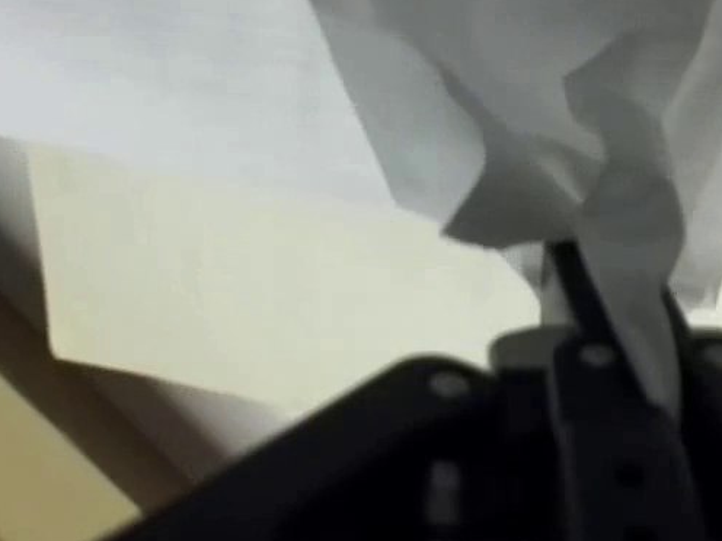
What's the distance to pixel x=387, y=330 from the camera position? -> approximately 11.1 in
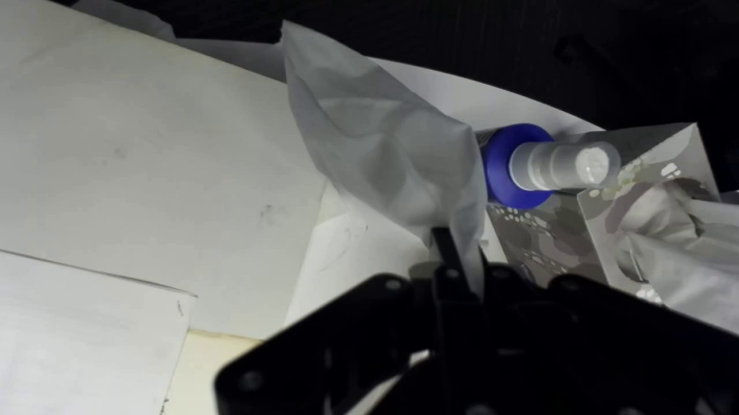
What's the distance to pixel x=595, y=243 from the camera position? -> approximately 10.7 in
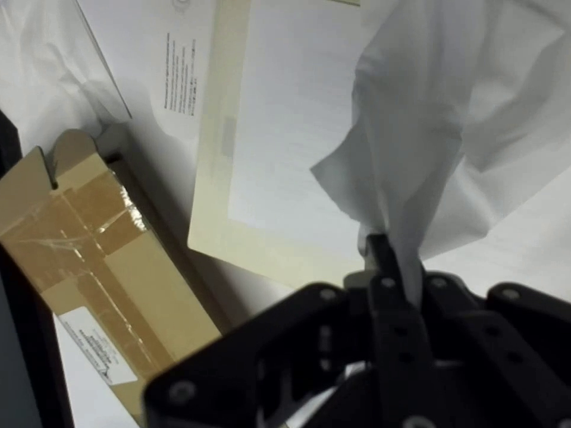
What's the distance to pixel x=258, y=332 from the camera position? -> approximately 4.1 in
